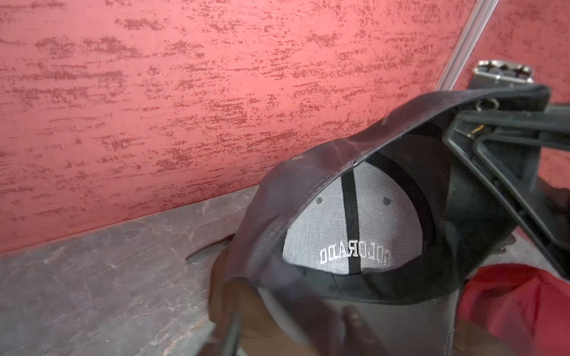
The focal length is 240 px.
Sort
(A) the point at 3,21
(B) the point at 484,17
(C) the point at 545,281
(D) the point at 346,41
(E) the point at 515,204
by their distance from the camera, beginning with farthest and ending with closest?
(B) the point at 484,17, (D) the point at 346,41, (C) the point at 545,281, (A) the point at 3,21, (E) the point at 515,204

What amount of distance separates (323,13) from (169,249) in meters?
0.509

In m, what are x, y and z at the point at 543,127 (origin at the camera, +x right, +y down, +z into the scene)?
(0.104, -0.019, 0.095)

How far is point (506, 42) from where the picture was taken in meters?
0.585

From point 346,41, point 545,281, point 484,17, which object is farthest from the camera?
point 484,17

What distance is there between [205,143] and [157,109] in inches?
4.22

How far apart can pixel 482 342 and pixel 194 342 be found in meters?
0.404

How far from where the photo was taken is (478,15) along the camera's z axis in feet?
1.988

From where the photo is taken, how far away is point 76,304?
39.8 cm

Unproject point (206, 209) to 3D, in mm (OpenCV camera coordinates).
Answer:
(-181, 69, 558)

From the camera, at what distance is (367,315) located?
0.540 ft

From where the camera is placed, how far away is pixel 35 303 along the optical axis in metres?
0.395

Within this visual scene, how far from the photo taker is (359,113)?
64.7 centimetres

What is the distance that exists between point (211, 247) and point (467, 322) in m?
0.443

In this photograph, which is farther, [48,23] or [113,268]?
[113,268]

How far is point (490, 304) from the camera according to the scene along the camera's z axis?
39.0cm

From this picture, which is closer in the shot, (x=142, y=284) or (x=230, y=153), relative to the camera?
(x=142, y=284)

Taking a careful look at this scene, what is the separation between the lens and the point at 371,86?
60.5 cm

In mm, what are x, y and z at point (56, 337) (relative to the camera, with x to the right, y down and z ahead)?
(-342, 224, 365)

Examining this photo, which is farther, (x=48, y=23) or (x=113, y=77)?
(x=113, y=77)

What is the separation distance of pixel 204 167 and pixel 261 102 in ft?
0.606

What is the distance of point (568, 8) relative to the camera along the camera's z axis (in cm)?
48.6

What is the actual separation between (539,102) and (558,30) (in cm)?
68.1
